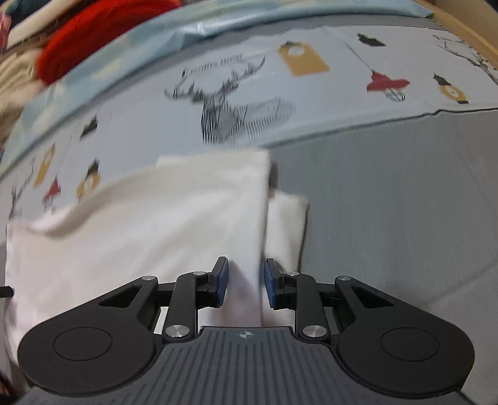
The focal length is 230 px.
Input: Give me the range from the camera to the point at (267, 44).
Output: 36.2 centimeters
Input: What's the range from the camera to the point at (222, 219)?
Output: 17.9 centimeters
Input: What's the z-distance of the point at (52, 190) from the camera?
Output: 34.5 centimeters
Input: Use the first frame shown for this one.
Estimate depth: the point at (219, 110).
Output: 29.8 centimeters
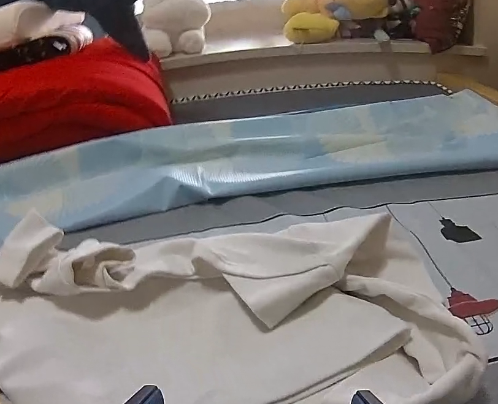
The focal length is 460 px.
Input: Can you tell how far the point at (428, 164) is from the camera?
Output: 73.5 centimeters
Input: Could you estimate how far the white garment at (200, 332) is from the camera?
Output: 44.0 centimeters
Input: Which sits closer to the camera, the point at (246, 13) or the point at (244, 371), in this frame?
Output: the point at (244, 371)
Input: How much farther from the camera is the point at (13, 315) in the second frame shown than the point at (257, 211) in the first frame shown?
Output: 28.7 centimeters
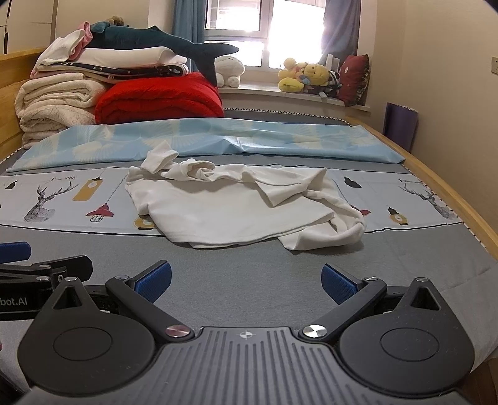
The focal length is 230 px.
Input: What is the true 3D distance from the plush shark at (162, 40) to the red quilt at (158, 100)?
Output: 37.1 centimeters
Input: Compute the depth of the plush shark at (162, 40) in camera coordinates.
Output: 83.4 centimeters
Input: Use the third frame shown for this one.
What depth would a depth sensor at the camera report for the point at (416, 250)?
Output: 40.9 centimeters
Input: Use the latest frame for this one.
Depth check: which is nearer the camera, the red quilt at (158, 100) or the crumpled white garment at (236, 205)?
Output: the crumpled white garment
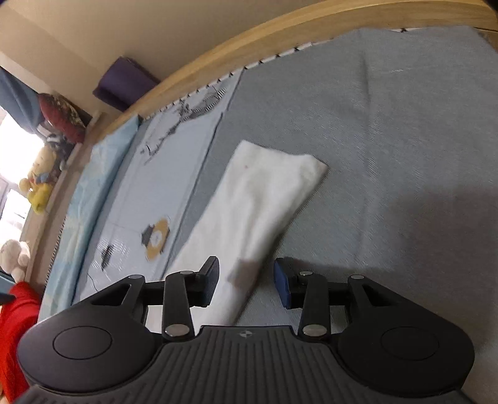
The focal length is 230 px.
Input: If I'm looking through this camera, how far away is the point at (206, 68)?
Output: 37.5 centimeters
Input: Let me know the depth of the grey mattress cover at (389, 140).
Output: 14.1 centimeters
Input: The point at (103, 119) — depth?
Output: 103.7 centimeters
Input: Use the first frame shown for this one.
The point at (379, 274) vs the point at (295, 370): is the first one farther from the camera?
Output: yes
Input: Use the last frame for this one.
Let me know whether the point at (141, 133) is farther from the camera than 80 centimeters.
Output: no
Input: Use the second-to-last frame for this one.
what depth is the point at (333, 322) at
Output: 6.1 centimeters
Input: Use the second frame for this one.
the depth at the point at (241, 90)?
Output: 135.3 centimeters
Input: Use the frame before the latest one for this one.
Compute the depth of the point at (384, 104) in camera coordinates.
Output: 123.7 centimeters
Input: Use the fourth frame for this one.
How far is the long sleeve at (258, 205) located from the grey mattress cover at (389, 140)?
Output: 11.6 centimeters
